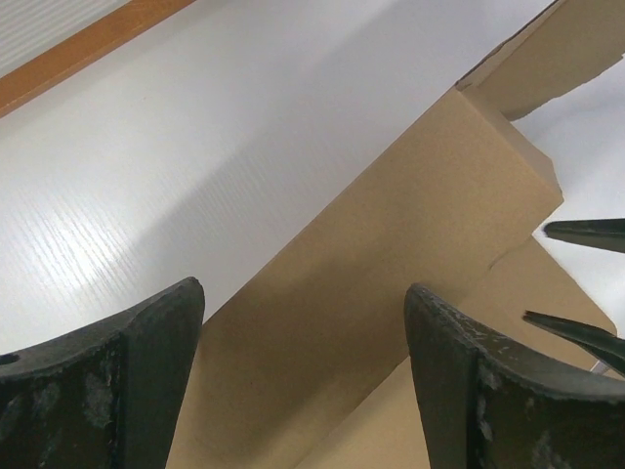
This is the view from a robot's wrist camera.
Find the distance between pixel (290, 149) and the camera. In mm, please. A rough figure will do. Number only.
331

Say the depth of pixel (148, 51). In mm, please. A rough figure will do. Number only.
328

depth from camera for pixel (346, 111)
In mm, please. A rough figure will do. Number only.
332

